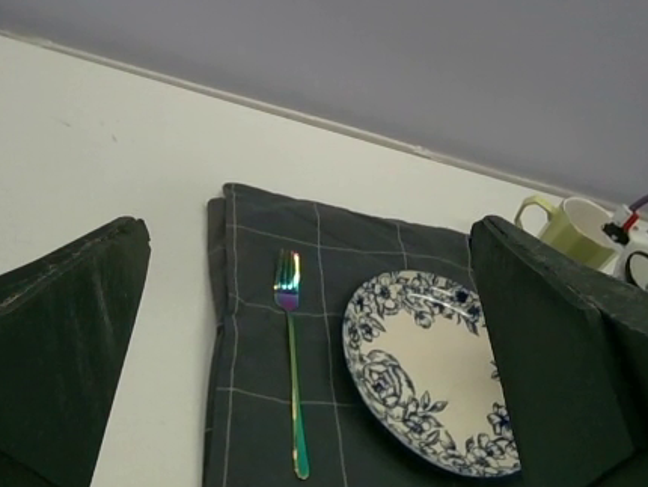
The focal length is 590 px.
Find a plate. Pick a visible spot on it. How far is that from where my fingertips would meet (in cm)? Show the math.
Where the fingertips would meet: at (309, 223), depth ≈ 14.9 cm
Plate: at (413, 324), depth ≈ 59.1 cm
Forward = object depth - fingertip depth = 59.1 - 14.9 = 44.2 cm
Right of the fingertips ≈ 8.7 cm
Down from the fingertips ≈ 15.0 cm
Straight-line distance = √(forward² + right² + down²) = √(44.2² + 8.7² + 15.0²) = 47.5 cm
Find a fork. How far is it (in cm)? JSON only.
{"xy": [290, 264], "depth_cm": 58.9}
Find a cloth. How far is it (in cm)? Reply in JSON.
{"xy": [363, 471], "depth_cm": 46.0}
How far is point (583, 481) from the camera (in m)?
0.09
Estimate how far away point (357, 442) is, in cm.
47.6
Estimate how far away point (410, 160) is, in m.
0.85
